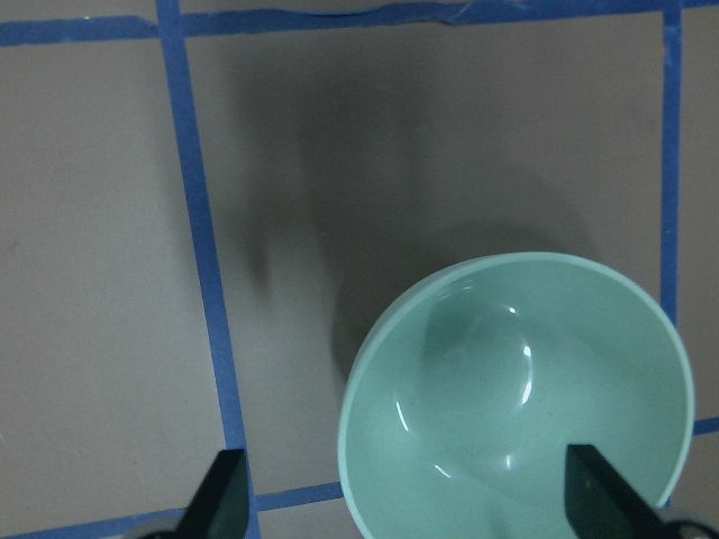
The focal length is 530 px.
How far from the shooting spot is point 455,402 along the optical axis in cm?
26.1

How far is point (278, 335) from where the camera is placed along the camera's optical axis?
0.832ft

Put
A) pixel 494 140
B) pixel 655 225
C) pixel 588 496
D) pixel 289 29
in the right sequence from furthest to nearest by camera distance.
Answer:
pixel 655 225
pixel 494 140
pixel 289 29
pixel 588 496

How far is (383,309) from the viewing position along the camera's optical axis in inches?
10.15

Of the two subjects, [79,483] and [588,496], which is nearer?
[588,496]

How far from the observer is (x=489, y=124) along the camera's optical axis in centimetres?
24.5

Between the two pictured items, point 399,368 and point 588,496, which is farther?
point 399,368

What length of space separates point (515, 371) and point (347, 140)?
13.9cm

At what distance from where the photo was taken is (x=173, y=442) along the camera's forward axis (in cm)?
25.9

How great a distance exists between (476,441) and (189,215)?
178 millimetres

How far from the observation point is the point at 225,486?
117 millimetres

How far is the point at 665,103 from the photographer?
0.835 feet

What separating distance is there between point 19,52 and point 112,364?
0.457 ft

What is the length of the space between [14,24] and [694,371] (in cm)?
36.8

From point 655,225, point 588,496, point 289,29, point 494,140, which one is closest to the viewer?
point 588,496

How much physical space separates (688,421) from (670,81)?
0.158 m

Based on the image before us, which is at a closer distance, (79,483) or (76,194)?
(76,194)

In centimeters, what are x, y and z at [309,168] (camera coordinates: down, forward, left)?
(-4.5, 23.8, 2.7)

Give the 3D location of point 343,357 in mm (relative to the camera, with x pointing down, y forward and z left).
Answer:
(44, 260, 13)

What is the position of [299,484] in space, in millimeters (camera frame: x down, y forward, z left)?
(111, 269, 36)

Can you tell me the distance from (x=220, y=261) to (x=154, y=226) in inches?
1.28

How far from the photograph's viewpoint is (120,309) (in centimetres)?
24.2

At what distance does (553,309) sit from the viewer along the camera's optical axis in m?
0.241
